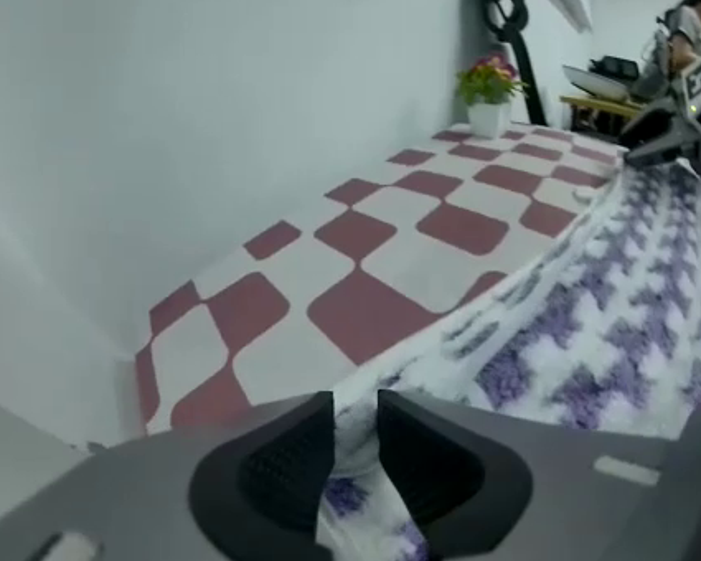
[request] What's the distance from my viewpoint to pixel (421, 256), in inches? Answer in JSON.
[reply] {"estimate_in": 8.7}
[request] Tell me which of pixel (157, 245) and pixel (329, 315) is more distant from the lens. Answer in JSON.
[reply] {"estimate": "pixel (157, 245)"}
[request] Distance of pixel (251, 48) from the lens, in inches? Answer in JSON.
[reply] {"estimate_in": 9.3}
